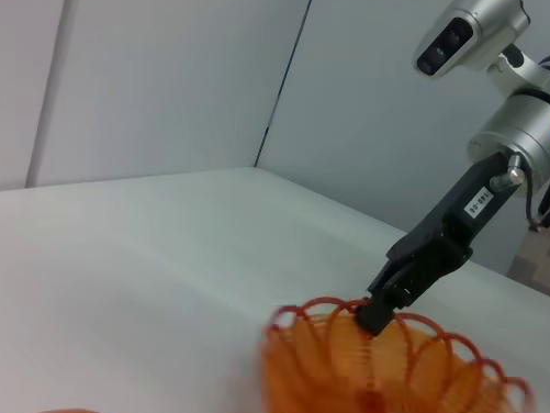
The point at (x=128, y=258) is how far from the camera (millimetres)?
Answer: 494 mm
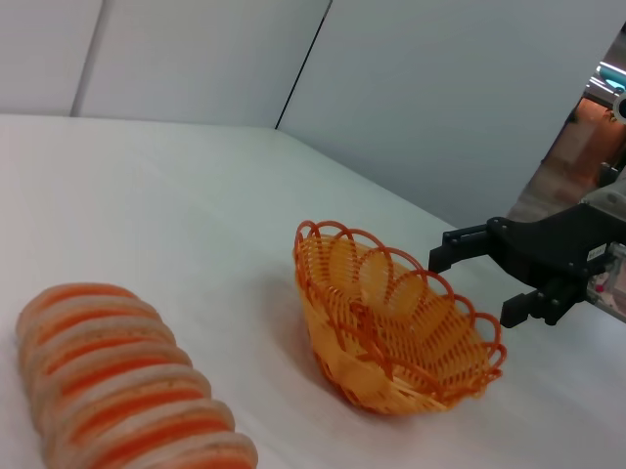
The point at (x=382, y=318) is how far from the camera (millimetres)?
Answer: 416 mm
